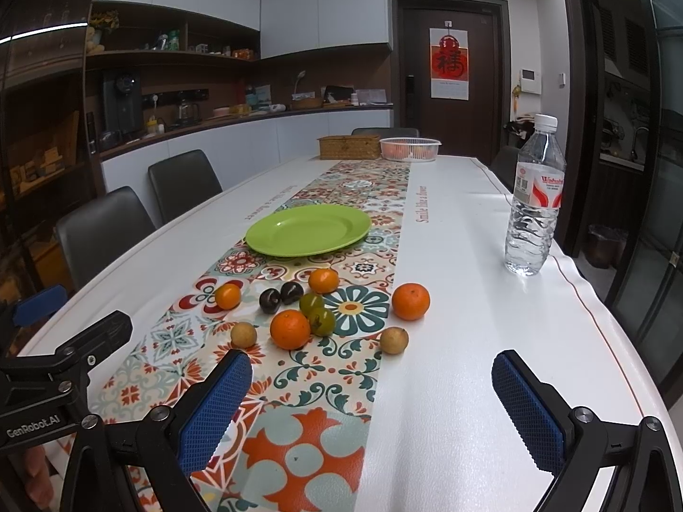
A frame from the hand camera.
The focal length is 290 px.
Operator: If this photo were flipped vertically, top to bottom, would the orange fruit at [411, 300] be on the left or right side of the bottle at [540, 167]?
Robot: Left.
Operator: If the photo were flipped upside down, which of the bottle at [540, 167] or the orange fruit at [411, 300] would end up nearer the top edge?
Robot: The orange fruit.
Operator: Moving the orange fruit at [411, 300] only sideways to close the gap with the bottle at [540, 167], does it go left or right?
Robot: Right.
